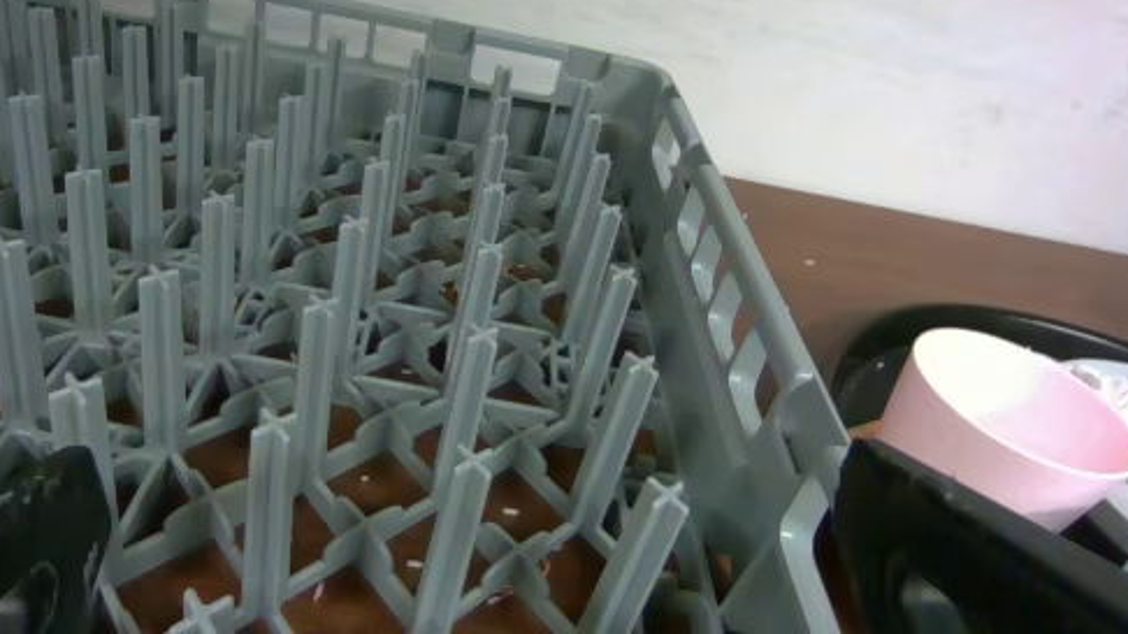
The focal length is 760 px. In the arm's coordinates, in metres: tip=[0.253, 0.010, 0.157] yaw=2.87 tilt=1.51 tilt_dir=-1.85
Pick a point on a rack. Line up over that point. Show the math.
Rack: pixel (268, 333)
Spot straight below the gripper: below the image
Gap right in the image ≈ -0.068 m
Gap up in the image ≈ 0.205 m
Image right, in the arm's axes = (cos(yaw), sin(yaw)) = (cos(2.87), sin(2.87)) = (-0.963, 0.268)
Image up, in the arm's axes = (-sin(yaw), cos(yaw)) = (-0.268, -0.963)
Move = gap right × image right + gap up × image up = -0.068 × (-0.963, 0.268) + 0.205 × (-0.268, -0.963) = (0.011, -0.216) m
Goal = tip + move = (0.253, 0.010) + (0.011, -0.216) = (0.264, -0.206) m
Distance to move = √(0.011² + (-0.216)²) = 0.216 m
Lined up already (within 0.02 m)? 0.216 ≥ 0.02, so no
